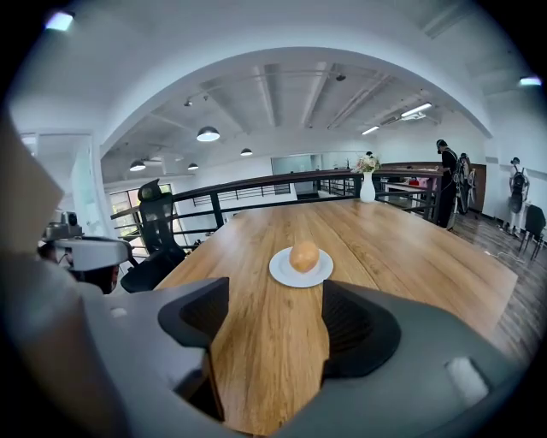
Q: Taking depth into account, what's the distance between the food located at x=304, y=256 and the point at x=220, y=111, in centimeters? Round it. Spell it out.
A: five hundred twelve centimetres
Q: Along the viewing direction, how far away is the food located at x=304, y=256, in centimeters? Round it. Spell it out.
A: twenty-seven centimetres
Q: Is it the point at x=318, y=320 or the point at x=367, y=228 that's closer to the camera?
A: the point at x=318, y=320
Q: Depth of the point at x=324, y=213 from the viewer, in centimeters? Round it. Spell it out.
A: sixty-eight centimetres
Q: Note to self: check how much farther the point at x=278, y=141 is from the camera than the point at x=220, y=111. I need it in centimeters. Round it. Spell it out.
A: two hundred twenty-three centimetres
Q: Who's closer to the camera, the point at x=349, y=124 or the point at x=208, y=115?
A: the point at x=208, y=115
